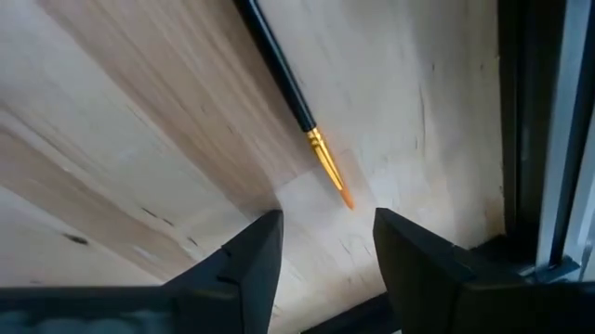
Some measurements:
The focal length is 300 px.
1. Give the depth of the black frame rail near <535, 121> relative to the camera. In centimetres, please.
About 9.5 centimetres.
2. Length of the straight line joining the point at <449, 106> and the black frame rail near <535, 121> in centimetres?
About 2.9 centimetres.
3. Looking at this photo, what's the depth of the thin paintbrush near <279, 74> in centimetres?
About 7.4 centimetres.
4. Estimate the distance between the camera and the point at <503, 173>. In centimetres, please.
About 11.9 centimetres.
5. Measure the straight-line distance from the thin paintbrush near <279, 74> to the point at <531, 31>. In centimetres, please.
About 6.9 centimetres.
6. What's the depth to the point at <449, 106> in centimetres?
About 9.4 centimetres.
